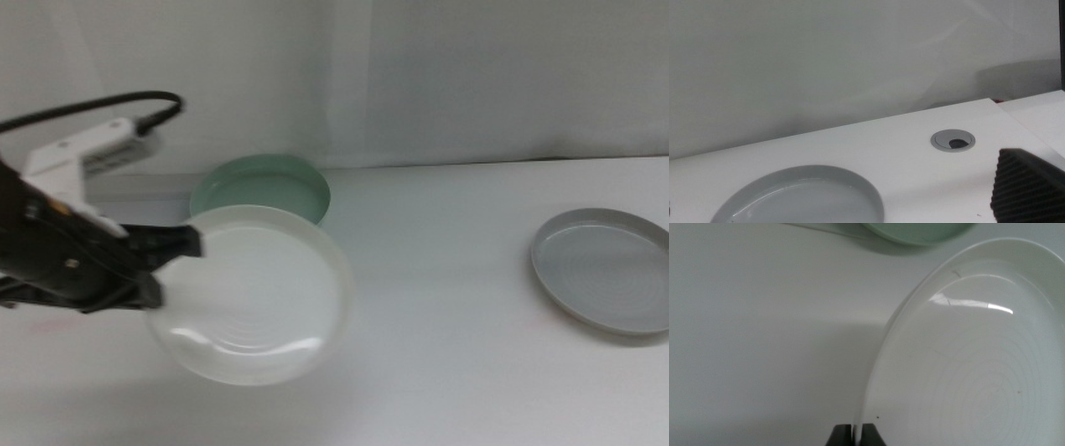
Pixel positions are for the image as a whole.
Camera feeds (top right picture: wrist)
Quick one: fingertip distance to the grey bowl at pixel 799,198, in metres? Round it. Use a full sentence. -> The straight-line distance between the gripper tips and the grey bowl at pixel 799,198 is 0.37 metres.
